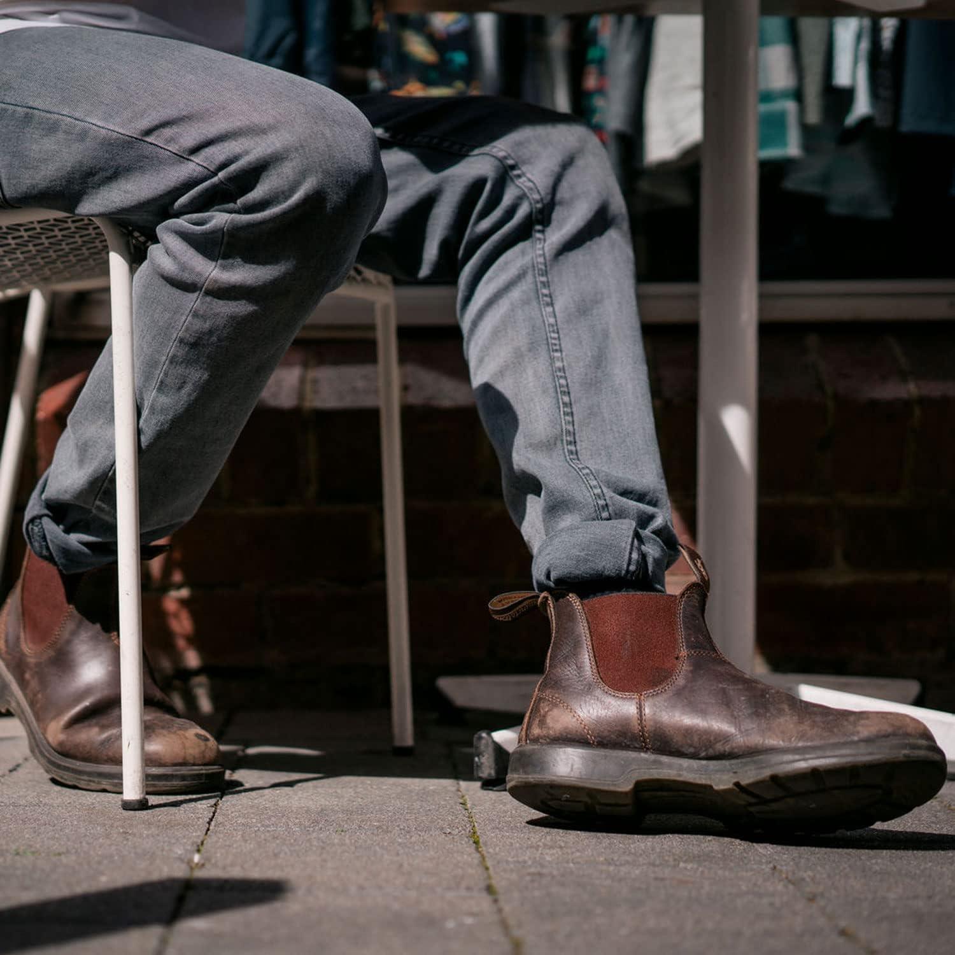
Estimate how far from the lens the brown leather chelsea boot located at (697, 727) is. In m, please. Leave out the unit.
=> 1.23
Length of the brown leather chelsea boot located at (697, 727) in m? Leave out the unit.
=> 0.33
Say how far the brown leather chelsea boot located at (697, 727) is from the rolled denim cuff located at (601, 558). In m, please. Leave out the unit.
=> 0.14
